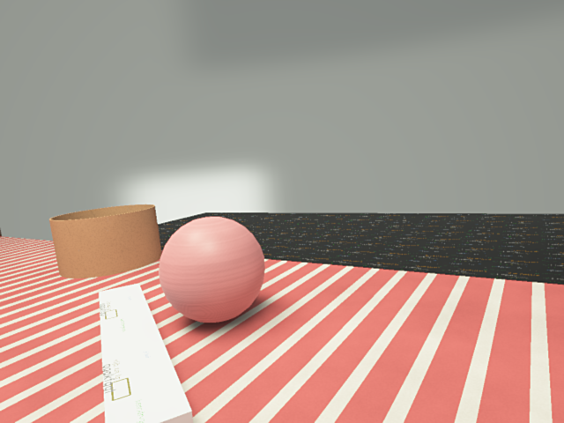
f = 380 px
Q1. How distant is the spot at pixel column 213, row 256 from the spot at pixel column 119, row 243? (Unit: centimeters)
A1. 20.7

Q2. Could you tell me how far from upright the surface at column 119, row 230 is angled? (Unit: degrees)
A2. 0

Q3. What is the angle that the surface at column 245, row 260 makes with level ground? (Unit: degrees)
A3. 76

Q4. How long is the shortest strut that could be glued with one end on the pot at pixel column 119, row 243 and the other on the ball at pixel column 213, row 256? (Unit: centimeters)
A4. 14.6

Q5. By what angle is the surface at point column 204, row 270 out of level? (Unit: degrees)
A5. 77

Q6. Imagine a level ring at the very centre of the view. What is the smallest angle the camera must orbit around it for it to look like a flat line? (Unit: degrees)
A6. 8

